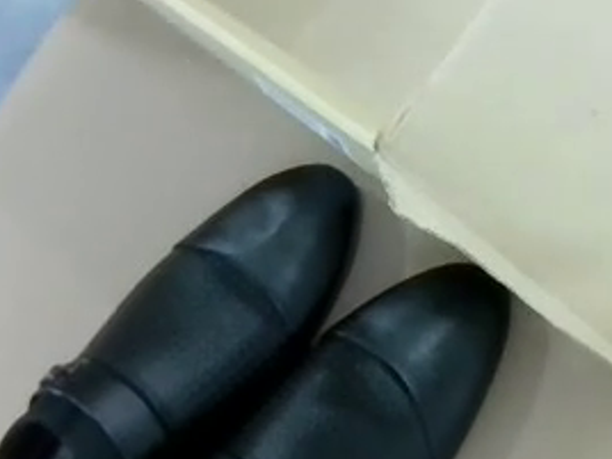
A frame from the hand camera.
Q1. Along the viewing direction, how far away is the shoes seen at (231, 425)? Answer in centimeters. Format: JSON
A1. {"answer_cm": 37.5}

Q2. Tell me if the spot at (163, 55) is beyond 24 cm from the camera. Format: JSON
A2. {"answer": true}

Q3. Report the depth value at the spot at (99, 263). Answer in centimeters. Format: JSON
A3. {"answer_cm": 45.8}

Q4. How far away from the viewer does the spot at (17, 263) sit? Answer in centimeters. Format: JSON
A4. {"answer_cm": 47.2}

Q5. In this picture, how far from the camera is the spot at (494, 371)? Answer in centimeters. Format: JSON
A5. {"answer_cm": 37.7}

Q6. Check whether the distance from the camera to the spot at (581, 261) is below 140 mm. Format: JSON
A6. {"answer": false}

